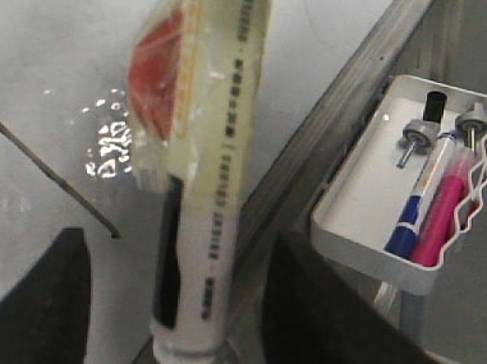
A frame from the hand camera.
**Under 20cm from my fingertips to the white tray at (x=354, y=216)? (Y/N)**
N

